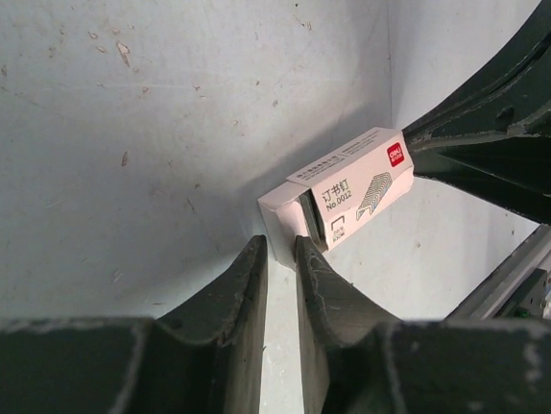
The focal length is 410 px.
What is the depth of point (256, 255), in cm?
12.3
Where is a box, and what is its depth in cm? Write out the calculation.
Location: (343, 189)
Endpoints: (319, 160), (358, 229)
Span in the image = sqrt((358 - 319)**2 + (229 - 160)**2) = 79 px
Actual span ~ 3.1 cm
Distance = focal length * actual span / span in the image = 410 * 3.1 / 79 = 16.1 cm
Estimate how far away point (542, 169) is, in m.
0.152
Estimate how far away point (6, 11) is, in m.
0.092
